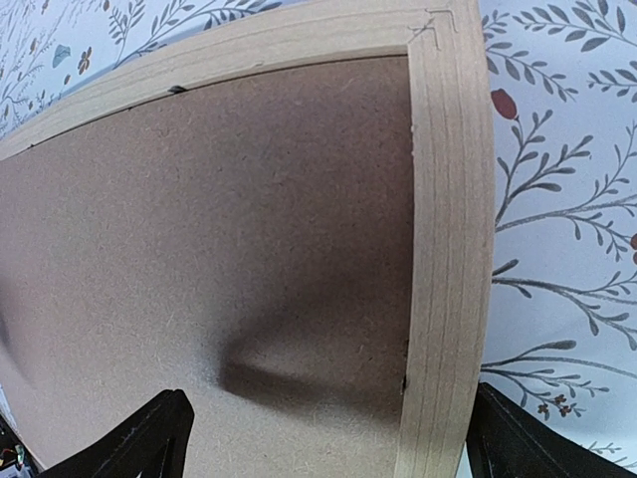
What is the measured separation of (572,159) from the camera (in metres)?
0.08

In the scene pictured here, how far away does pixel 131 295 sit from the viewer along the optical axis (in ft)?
0.39

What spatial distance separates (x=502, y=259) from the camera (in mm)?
88

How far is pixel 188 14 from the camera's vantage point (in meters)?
0.12

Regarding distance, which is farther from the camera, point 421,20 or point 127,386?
point 127,386

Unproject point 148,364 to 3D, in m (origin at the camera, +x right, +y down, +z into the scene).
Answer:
(-0.070, 0.052, 0.120)

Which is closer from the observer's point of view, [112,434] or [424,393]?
[112,434]

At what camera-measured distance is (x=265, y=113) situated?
0.10 meters

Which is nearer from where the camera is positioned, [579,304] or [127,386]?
[579,304]

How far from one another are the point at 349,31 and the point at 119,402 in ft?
0.59

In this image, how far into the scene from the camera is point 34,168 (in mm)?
142

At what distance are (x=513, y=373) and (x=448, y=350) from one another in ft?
0.11

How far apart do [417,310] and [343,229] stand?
0.03 metres

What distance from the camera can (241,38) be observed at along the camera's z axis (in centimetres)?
9.2

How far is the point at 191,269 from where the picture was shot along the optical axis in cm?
10.7

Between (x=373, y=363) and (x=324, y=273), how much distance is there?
0.03 m

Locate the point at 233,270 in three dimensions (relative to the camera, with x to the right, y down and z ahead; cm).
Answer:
(-2.7, 1.0, 10.2)
